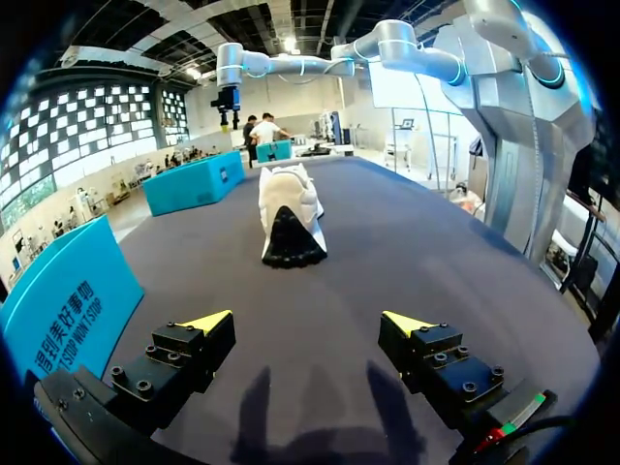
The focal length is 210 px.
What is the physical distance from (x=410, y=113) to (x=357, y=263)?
4.39m

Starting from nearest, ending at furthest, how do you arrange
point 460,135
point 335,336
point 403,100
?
point 335,336 → point 403,100 → point 460,135

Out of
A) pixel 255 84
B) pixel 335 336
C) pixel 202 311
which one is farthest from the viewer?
pixel 255 84

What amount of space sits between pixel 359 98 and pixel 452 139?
142.08 inches

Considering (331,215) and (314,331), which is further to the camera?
(331,215)

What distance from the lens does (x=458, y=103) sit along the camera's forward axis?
0.46m

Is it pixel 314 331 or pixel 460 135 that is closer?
pixel 314 331

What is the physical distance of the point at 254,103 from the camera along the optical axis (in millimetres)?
5585

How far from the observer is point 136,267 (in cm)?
30.7

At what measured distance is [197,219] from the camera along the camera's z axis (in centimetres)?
49.4

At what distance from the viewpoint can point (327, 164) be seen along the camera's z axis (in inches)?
38.05

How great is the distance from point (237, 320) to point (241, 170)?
80.5cm

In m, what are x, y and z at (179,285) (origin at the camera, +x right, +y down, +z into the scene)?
(-0.192, 0.072, 0.257)

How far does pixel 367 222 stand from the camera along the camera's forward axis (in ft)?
1.21

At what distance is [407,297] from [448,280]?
68 millimetres

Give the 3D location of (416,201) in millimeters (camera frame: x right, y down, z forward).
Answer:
(261, -88, 443)

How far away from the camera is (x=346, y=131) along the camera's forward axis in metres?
4.89

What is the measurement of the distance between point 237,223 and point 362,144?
6.20 metres

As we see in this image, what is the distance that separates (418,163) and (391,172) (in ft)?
11.96

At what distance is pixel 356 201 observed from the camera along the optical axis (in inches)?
18.38

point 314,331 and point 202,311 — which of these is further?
point 202,311

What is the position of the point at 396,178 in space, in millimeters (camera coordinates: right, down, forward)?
(304, -202, 640)

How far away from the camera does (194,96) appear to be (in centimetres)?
528.2
